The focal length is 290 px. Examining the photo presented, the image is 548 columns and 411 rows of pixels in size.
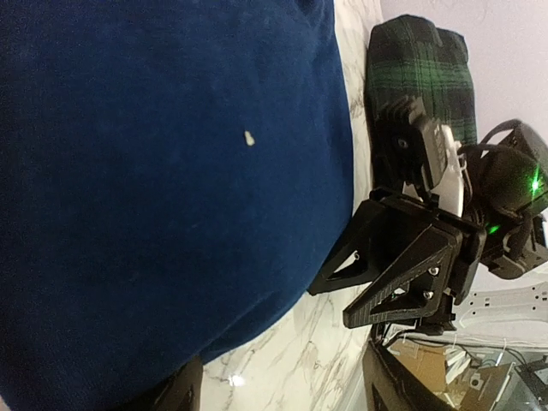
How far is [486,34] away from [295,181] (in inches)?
25.76

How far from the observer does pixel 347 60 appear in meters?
0.250

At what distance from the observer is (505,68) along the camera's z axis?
44.0cm

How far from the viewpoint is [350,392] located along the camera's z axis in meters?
0.352

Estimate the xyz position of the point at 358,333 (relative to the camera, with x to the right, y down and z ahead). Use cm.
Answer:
(10.2, 15.7, 34.1)

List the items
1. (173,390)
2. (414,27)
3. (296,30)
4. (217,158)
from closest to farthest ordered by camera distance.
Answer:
(173,390) → (217,158) → (296,30) → (414,27)

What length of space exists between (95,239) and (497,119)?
0.704 m

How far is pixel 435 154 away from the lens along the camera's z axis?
5.77 inches

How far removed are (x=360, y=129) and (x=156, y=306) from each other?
271 millimetres

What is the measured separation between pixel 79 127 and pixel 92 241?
28mm

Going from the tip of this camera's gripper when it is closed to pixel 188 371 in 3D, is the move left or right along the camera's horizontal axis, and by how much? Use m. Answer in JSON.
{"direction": "left", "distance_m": 0.030}

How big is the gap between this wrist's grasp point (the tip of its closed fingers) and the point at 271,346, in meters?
0.062

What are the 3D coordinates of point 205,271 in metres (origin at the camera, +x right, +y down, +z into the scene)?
(-0.024, 0.020, 0.092)

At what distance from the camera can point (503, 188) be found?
180 mm

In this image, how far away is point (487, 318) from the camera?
0.379 metres

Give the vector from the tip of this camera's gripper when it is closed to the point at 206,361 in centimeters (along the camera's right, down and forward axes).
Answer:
(-3.0, 0.7, 0.9)

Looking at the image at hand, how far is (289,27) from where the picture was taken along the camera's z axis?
0.129 meters

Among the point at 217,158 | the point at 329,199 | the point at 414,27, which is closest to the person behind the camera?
the point at 217,158

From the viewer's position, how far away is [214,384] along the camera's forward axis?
0.110 m

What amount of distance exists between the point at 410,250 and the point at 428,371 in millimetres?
2685

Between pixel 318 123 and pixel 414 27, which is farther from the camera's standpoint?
pixel 414 27

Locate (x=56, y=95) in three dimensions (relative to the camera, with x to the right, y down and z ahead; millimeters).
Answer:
(-50, -26, 48)

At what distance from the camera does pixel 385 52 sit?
11.81 inches

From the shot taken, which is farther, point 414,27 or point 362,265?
point 414,27

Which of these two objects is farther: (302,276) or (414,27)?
(414,27)

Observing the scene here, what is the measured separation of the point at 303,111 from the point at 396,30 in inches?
10.53

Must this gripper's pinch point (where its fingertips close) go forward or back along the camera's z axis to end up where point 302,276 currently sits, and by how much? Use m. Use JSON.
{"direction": "forward", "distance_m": 0.055}
